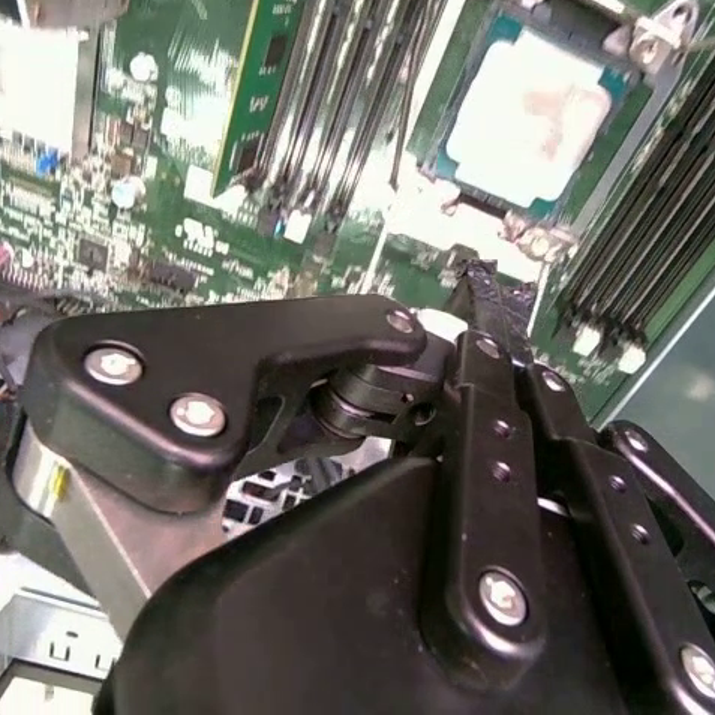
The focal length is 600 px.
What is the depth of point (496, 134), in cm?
19.2
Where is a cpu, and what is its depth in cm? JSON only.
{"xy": [535, 122], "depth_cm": 18.9}
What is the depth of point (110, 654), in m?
0.249
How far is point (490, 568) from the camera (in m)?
0.065
